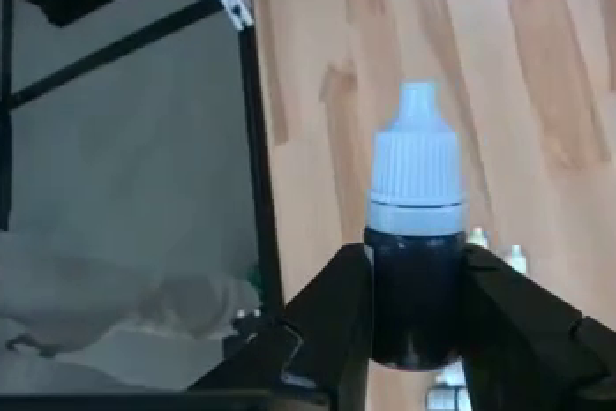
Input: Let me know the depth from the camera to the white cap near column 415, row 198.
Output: 94 millimeters
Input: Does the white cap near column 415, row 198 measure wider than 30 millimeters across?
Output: no
